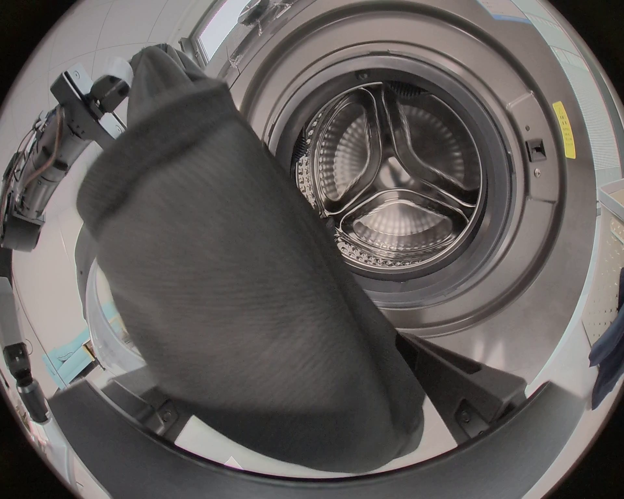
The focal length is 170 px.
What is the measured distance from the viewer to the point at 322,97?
0.17 meters

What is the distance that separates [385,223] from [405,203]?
0.277 feet

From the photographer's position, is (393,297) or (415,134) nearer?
(393,297)

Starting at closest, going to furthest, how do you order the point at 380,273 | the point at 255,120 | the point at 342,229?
1. the point at 255,120
2. the point at 380,273
3. the point at 342,229

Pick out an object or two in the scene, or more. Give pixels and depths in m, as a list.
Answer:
- bare drum (396,195): 0.415 m

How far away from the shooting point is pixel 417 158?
335 mm

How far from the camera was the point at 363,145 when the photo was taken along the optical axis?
1.321 ft

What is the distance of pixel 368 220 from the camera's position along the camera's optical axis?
1.654ft

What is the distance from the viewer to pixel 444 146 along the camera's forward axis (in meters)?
0.30

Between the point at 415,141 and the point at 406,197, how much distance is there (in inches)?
5.72

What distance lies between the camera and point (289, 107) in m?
0.17

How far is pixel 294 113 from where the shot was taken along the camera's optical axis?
0.586 ft

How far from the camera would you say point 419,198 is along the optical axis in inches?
15.21

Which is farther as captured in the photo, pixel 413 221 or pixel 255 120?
pixel 413 221

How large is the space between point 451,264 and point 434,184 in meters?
0.26

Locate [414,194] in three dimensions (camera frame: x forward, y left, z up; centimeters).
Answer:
(38.6, -26.5, 14.3)

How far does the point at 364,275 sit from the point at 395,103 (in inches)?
16.82

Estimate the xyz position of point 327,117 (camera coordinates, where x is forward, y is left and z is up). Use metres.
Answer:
(0.412, -0.042, 0.382)
